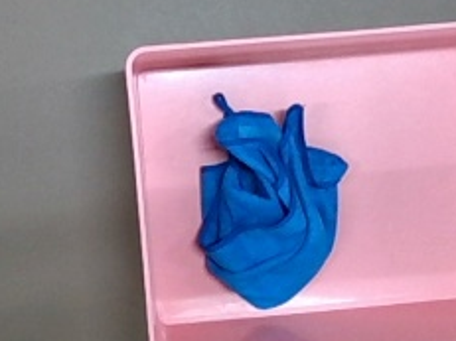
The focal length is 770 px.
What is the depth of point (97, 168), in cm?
63.8
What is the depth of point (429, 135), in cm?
63.9
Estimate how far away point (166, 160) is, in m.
0.64
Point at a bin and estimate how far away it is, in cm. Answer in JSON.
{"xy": [439, 217], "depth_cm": 64.5}
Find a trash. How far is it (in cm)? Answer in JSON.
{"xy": [271, 217], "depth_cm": 60.1}
